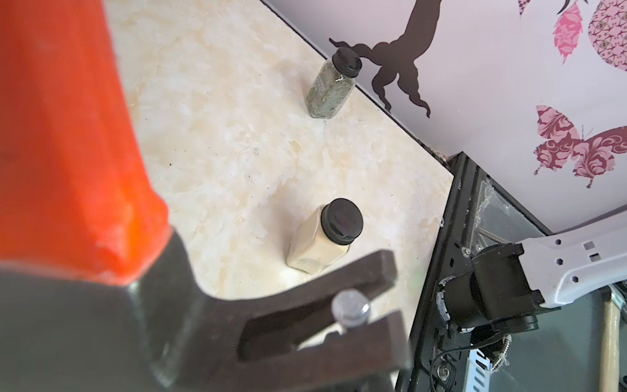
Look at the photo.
**From the camera's point of view, is the silver-headed nail at (x=351, y=309) or the spot at pixel (x=273, y=199) farther away? Use a full sentence.**
Of the spot at pixel (x=273, y=199) and the silver-headed nail at (x=351, y=309), the one farther from the camera is the spot at pixel (x=273, y=199).

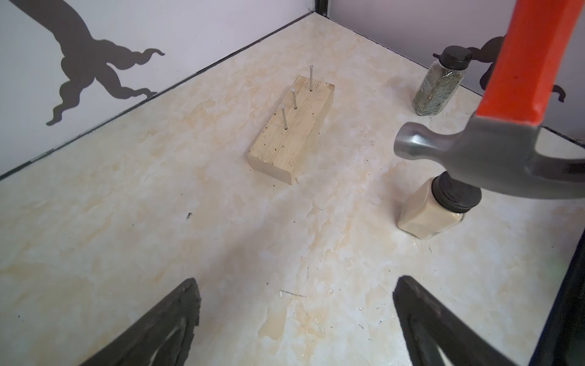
**From the camera's point of view, is the spot at pixel (x=348, y=178) or the spot at pixel (x=370, y=256) farther away? Use a full sentence.**
Of the spot at pixel (x=370, y=256) and the spot at pixel (x=348, y=178), the one farther from the camera is the spot at pixel (x=348, y=178).

